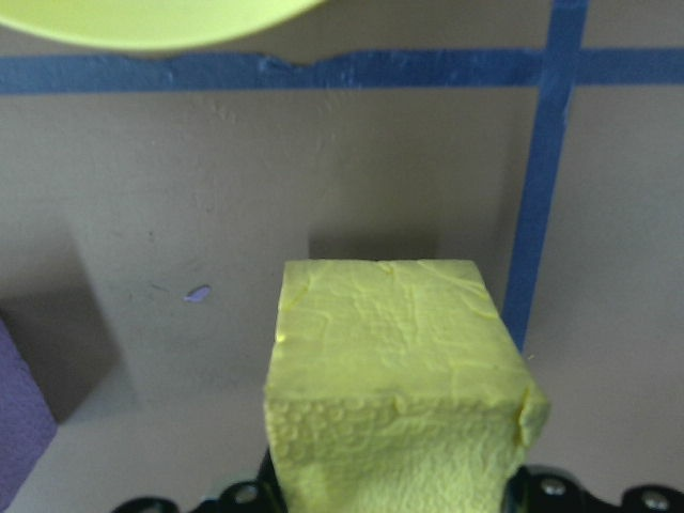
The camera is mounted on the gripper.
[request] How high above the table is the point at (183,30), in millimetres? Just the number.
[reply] 17
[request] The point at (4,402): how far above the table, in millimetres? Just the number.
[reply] 18
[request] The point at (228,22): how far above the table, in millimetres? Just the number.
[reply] 17
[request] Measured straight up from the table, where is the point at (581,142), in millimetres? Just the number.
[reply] 0
